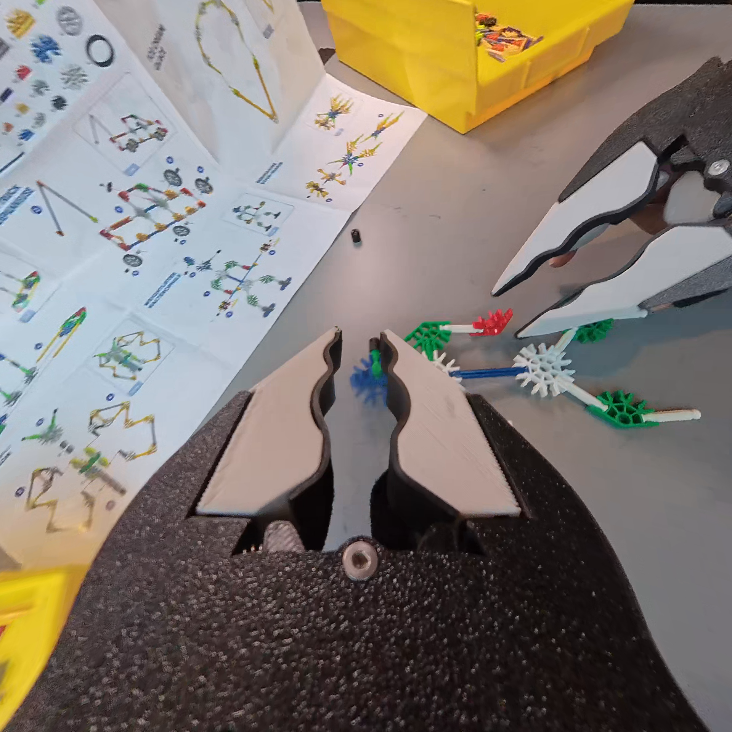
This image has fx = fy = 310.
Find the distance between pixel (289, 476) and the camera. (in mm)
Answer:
It's roughly 71 mm from the lens.
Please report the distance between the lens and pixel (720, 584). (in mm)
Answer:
159 mm.
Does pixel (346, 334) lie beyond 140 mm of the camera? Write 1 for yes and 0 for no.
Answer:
1
